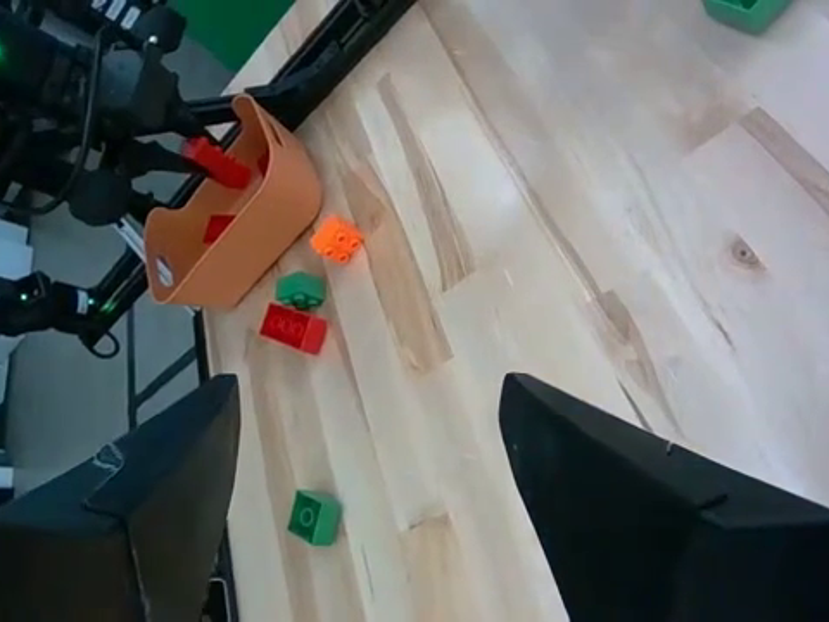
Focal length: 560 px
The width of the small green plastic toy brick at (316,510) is 3.6cm.
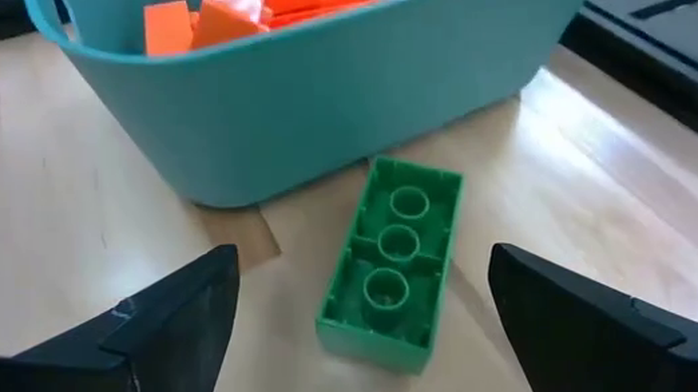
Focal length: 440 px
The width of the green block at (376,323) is 3.1cm.
